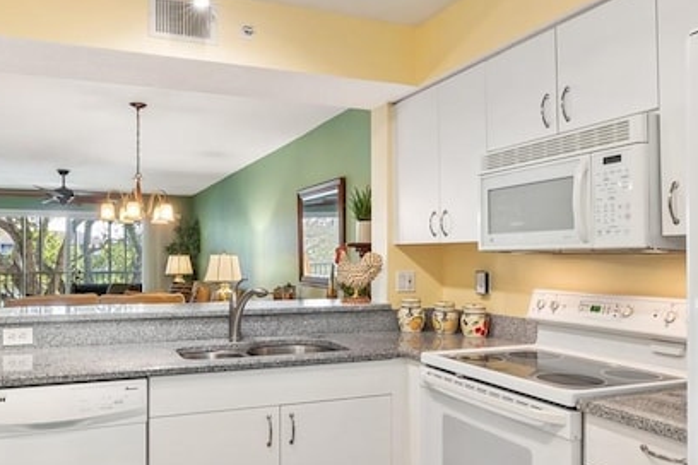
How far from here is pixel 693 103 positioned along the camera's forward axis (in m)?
1.11

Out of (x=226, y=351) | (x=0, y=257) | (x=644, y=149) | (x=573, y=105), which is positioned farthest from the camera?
(x=0, y=257)

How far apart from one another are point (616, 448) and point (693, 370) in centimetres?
51

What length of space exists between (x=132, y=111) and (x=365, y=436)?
10.5 ft

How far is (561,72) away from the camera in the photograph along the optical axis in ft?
6.77

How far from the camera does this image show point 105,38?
7.03 ft

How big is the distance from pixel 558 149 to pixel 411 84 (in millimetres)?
956

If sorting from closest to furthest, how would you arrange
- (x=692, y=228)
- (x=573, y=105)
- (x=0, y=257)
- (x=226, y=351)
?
(x=692, y=228) → (x=573, y=105) → (x=226, y=351) → (x=0, y=257)

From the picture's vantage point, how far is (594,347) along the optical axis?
217 centimetres

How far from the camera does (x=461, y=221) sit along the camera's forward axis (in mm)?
2518

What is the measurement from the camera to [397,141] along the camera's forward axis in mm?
2977

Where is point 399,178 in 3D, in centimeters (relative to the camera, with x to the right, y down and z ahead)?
(25, -27, 296)

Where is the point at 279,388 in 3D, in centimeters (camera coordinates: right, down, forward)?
(-26, 59, 215)

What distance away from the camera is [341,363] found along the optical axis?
7.43 ft

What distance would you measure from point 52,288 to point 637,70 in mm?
9519

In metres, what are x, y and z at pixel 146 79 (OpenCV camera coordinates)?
(-0.89, -0.67, 2.49)

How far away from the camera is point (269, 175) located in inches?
236

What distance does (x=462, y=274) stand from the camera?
298 cm

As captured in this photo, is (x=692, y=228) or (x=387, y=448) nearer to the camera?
(x=692, y=228)

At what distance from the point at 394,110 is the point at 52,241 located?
816cm

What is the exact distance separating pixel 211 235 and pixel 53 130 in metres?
3.85

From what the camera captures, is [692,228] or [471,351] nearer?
[692,228]
